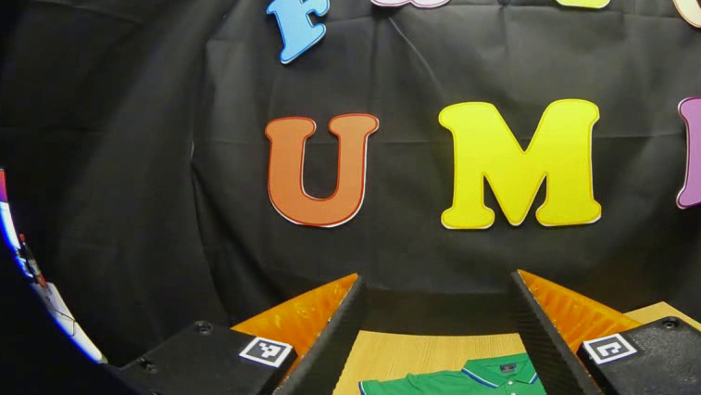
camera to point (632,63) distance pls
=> Depth: 37 cm.
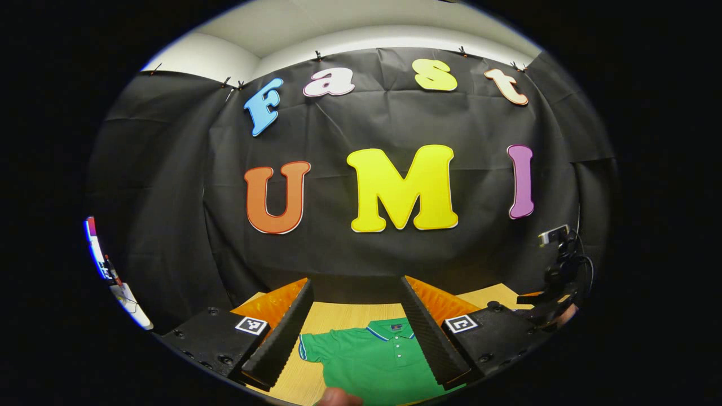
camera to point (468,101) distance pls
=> Depth: 51 cm.
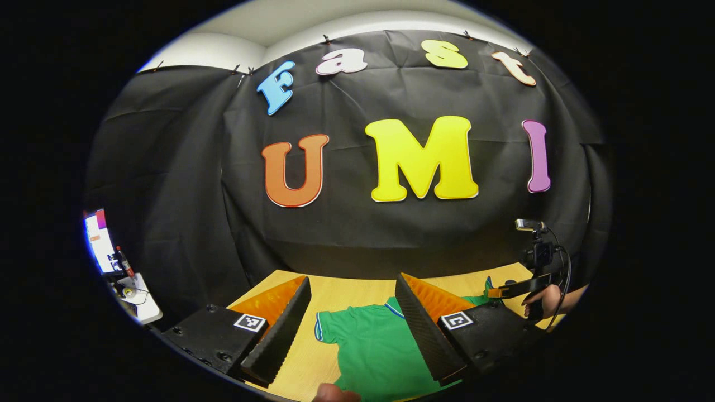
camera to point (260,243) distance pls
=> Depth: 69 cm.
